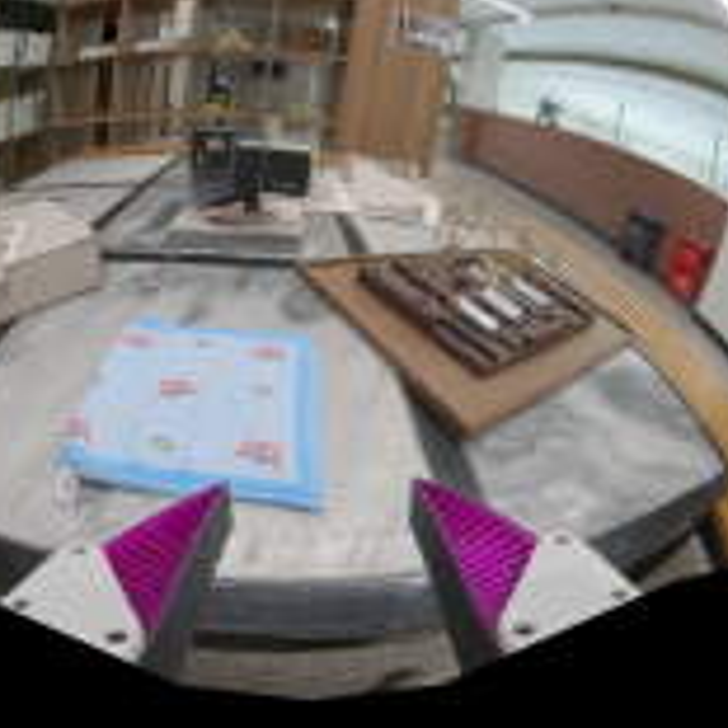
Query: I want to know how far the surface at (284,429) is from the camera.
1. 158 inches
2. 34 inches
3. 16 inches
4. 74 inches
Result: 3
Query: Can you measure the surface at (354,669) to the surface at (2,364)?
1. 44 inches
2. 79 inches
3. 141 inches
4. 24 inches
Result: 1
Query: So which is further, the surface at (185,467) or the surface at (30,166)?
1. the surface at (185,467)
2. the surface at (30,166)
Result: 2
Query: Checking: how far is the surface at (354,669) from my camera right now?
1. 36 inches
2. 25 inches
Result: 1
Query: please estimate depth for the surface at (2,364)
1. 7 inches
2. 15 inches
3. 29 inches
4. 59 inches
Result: 2
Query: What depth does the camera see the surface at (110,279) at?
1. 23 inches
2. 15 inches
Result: 1
